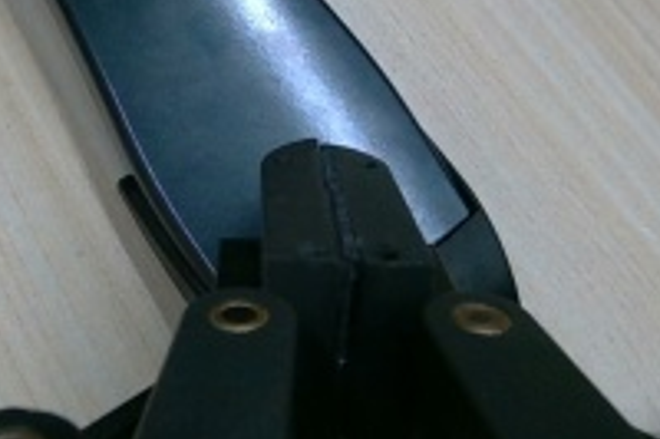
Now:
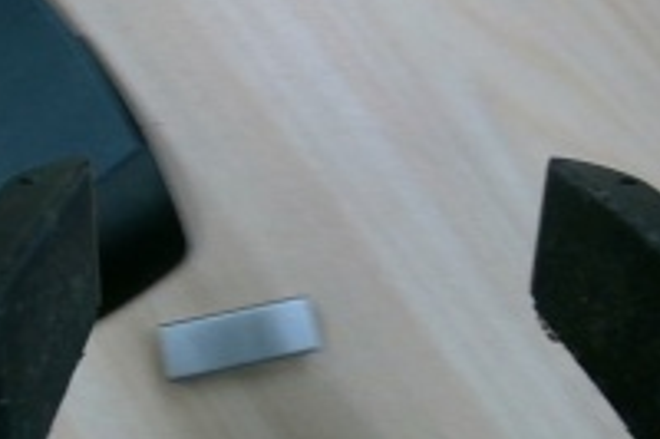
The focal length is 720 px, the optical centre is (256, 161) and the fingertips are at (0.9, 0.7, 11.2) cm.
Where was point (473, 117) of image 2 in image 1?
out of view
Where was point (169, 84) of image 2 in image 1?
[465, 128]
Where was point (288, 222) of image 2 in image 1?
[634, 326]
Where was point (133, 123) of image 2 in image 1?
[457, 174]
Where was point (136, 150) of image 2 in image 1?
[468, 212]
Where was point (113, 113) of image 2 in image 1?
[432, 159]
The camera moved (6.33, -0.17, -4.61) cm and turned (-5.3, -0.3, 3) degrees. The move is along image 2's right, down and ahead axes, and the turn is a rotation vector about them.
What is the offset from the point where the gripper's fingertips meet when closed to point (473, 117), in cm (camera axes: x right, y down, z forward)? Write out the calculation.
In image 1: out of view, so can't triangulate
Depth ≈ 19.4 cm
Right of the camera = (x − centre x) × depth ÷ focal length = (473 − 256) × 19.4 ÷ 720 = 5.8 cm
Down from the camera = (y − centre y) × depth ÷ focal length = (117 − 161) × 19.4 ÷ 720 = -1.2 cm
From the fingertips = (right, down, depth) − fingertips = (5.8, -1.2, 19.4) − (0.9, 0.7, 11.2) = (4.9, -1.9, 8.2) cm
Between the fingers? no
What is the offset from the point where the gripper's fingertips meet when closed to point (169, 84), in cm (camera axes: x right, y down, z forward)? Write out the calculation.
In image 1: (465, 128)
Lens distortion: small
Corrected for the turn = (465, 128) rotated by (5.3, 0.3, -3) degrees = (467, 50)
Disparity in x = 467 − 169 = 298 px
Pixels from centre = 467 − 256 = 211 px
Depth = (focal length × move right − pixels from centre × move ahead) ÷ disparity = (720 × 6.33 − 211 × (-4.61)) ÷ 298 = (4557.6 − (-972.71)) ÷ 298 = 5530.31 ÷ 298 = 18.6 cm
Right of the camera = (x − centre x) × depth ÷ focal length = (169 − 256) × 18.6 ÷ 720 = -2.2 cm
Down from the camera = (y − centre y) × depth ÷ focal length = (84 − 161) × 18.6 ÷ 720 = -2.0 cm
From the fingertips = (right, down, depth) − fingertips = (-2.2, -2.0, 18.6) − (0.9, 0.7, 11.2) = (-3.1, -2.7, 7.4) cm
Between the fingers? no
